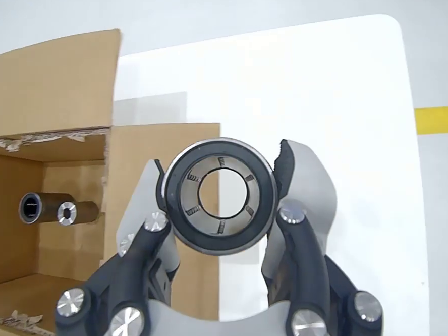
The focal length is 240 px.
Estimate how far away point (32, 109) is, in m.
0.291
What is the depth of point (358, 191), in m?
0.326
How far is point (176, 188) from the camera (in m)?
0.101
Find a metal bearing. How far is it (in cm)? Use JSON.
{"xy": [202, 231], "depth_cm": 10.2}
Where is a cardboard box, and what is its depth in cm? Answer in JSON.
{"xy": [33, 121], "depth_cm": 28.7}
